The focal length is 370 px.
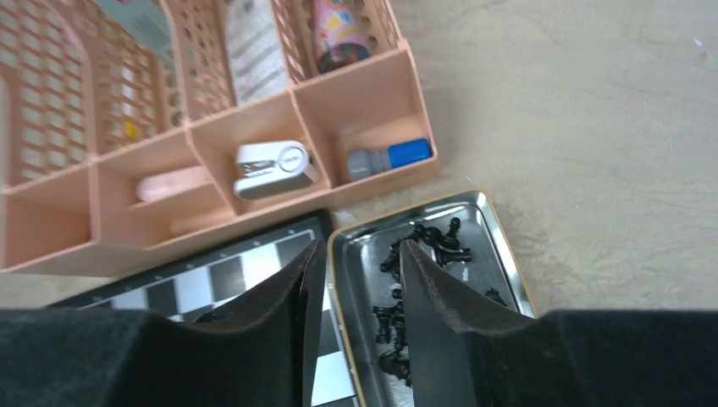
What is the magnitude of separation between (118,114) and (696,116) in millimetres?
462

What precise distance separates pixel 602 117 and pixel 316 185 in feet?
0.762

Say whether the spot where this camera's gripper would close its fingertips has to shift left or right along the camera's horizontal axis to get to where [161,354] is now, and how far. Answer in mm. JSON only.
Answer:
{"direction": "left", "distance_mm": 19}

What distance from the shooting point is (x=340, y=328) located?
10.80 inches

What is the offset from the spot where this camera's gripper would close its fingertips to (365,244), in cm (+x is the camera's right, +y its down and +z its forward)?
(0.1, 1.3, 15.0)

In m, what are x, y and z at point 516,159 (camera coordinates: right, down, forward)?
(0.120, -0.040, 0.294)

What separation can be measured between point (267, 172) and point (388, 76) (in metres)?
0.113

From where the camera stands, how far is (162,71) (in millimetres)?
383

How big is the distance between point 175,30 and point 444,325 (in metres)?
0.315

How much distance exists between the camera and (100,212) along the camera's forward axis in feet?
0.853

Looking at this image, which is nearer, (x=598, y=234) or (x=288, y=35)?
(x=598, y=234)

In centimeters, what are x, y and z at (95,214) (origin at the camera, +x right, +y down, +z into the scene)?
(-19.2, 0.4, 25.9)

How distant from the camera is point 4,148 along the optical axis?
11.41 inches

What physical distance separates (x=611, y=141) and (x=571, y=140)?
0.094 feet

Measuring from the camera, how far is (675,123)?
276mm

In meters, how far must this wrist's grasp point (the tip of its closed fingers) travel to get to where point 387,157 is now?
0.148

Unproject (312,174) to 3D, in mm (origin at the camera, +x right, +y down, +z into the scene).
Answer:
(-41, -27, 282)

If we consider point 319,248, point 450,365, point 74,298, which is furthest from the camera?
point 74,298

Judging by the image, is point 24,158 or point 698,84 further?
point 24,158

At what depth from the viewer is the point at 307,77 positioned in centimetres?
31.0

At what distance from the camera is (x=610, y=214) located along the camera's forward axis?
27.0cm

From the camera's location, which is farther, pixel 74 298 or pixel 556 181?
pixel 74 298

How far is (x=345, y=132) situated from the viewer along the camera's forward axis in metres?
0.318

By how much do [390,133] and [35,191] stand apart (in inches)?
11.30

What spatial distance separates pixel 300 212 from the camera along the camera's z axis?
300mm

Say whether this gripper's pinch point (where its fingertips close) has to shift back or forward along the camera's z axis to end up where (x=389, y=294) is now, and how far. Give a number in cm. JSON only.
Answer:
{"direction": "forward", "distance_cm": 13.7}

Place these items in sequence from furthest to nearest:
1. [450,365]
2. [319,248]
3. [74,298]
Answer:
[74,298]
[319,248]
[450,365]
